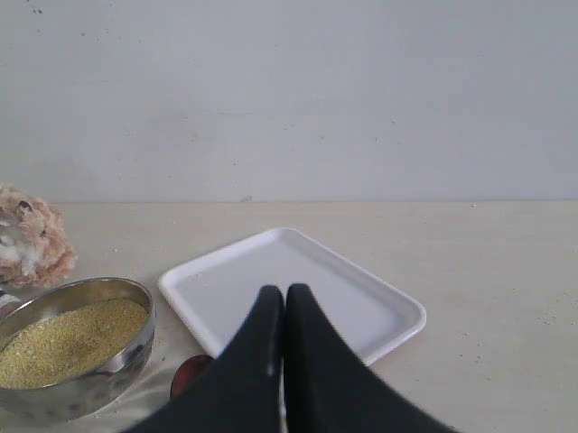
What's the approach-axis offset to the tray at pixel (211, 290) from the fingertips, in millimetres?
About 341 millimetres, forward only.
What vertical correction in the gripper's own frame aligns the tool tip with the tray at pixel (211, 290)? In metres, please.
It's 0.206 metres down in the gripper's frame.
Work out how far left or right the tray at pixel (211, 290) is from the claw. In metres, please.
It's 0.082 metres left.
